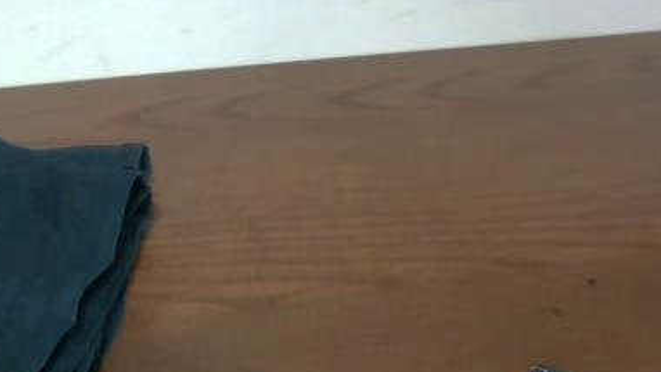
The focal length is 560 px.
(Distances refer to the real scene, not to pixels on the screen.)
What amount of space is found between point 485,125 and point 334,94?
141mm

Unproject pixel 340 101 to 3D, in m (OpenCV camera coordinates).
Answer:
(0.007, -0.080, 0.542)

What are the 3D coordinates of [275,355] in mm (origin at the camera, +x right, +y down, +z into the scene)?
(-30, 90, 296)

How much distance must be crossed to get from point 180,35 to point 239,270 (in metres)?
0.305

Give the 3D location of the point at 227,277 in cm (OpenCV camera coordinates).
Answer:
(-6.4, 5.6, 34.0)

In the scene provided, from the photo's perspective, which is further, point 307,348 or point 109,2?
point 109,2

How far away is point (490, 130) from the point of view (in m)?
0.505

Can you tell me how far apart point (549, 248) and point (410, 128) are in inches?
6.56

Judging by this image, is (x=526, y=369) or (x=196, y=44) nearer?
(x=526, y=369)

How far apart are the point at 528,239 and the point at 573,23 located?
1.233ft

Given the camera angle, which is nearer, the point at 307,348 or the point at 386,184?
the point at 307,348

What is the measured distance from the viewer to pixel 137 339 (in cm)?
29.6

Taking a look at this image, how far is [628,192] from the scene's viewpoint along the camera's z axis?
439 millimetres

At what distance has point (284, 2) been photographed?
22.16 inches

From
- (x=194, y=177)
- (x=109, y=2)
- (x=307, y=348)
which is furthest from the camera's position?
(x=109, y=2)

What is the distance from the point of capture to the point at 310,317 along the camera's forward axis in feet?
1.047

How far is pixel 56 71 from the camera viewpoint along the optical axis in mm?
537

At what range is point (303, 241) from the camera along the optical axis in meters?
0.373

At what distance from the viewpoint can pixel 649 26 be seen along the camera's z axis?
2.270 feet

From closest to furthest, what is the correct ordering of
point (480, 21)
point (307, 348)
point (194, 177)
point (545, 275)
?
point (307, 348)
point (545, 275)
point (194, 177)
point (480, 21)

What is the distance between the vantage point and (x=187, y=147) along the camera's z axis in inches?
18.04

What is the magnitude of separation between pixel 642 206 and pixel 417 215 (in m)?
0.160

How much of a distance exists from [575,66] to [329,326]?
17.65 inches
